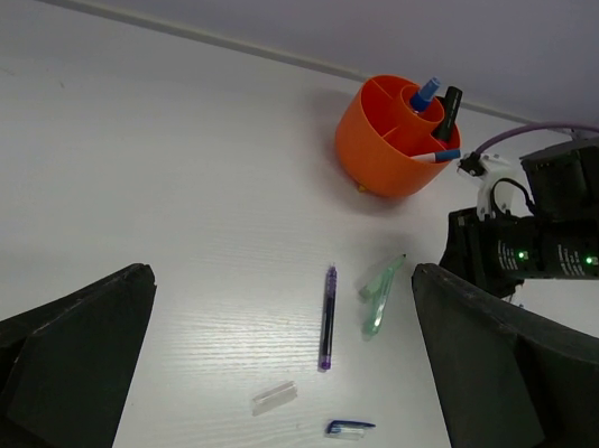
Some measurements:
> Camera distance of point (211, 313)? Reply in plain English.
The camera is 41.6 cm from point (211, 313).
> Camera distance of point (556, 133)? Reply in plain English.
The camera is 87.0 cm from point (556, 133).
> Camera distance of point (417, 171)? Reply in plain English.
The camera is 52.4 cm from point (417, 171).
